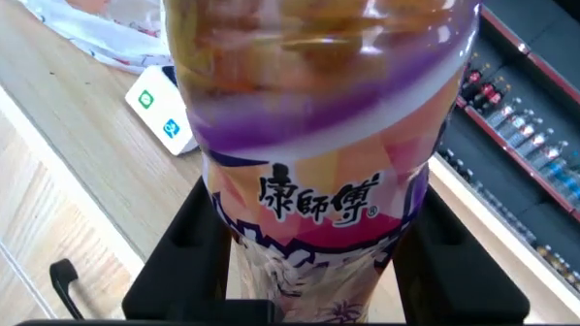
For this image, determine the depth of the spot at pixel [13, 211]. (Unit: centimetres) Roughly 31.1 cm from the viewpoint.
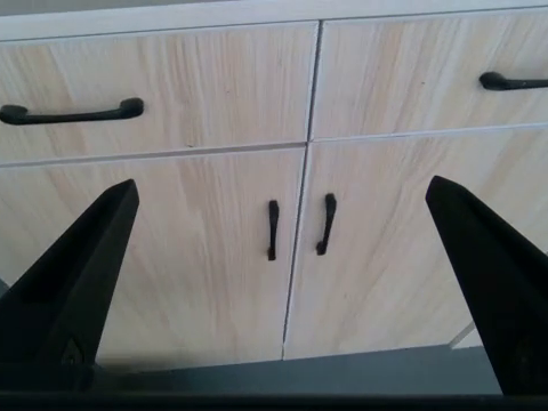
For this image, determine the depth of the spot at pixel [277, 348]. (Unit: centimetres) Roughly 105.0 cm from the viewpoint.
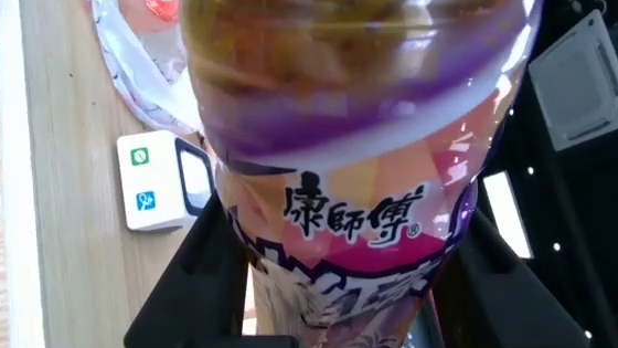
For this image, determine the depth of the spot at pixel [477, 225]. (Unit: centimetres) Roughly 9.3 cm from the viewpoint.
